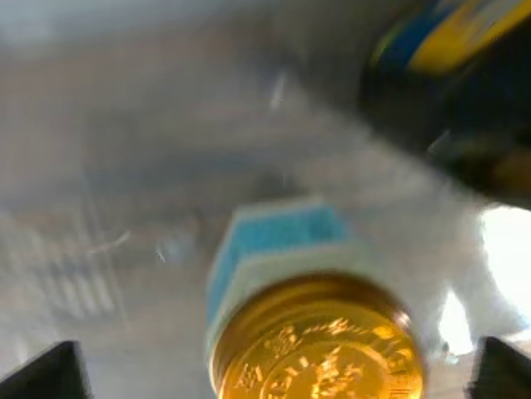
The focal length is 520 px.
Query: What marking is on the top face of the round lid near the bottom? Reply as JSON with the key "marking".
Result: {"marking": "printed or embossed lettering"}
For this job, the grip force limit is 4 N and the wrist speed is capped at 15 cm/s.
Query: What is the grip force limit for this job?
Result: 4 N
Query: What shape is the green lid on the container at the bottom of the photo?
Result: Round, but it's gold, not green
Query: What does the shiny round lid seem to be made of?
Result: Metal
